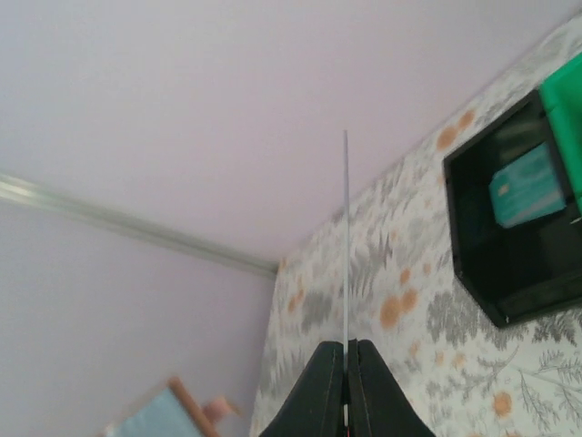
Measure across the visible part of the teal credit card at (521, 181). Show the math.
Physical size ≈ 6.5 cm
Endpoints: (514, 161), (534, 219)
Size in pixels = √((534 − 514)² + (219 − 161)²) = 61 px
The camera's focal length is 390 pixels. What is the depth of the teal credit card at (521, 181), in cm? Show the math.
Distance from the camera = focal length × physical size / size in pixels = 390 × 6.5 / 61 = 41.6 cm
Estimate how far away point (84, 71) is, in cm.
55.6
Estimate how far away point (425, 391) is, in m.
0.44
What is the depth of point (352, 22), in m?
0.47
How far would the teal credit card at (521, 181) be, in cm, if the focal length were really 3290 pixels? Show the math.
Distance from the camera = focal length × physical size / size in pixels = 3290 × 6.5 / 61 = 350.6 cm
